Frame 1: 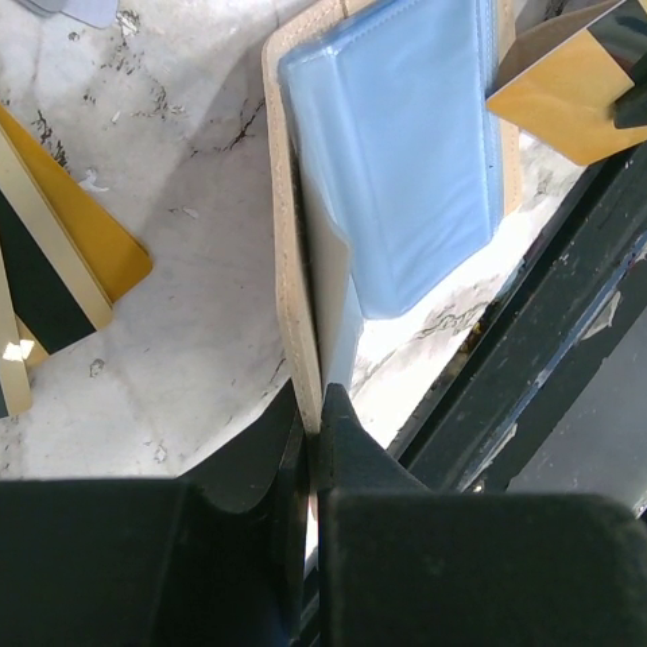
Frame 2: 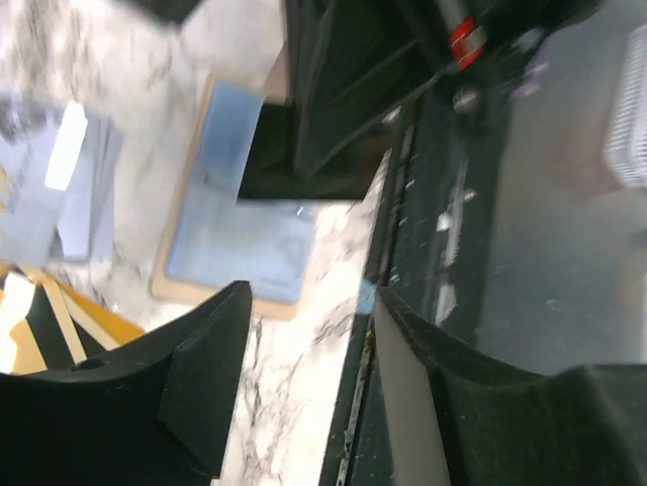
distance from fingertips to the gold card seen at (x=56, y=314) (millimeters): 160
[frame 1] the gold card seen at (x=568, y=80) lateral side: right
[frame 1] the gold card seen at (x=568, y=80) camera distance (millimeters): 169
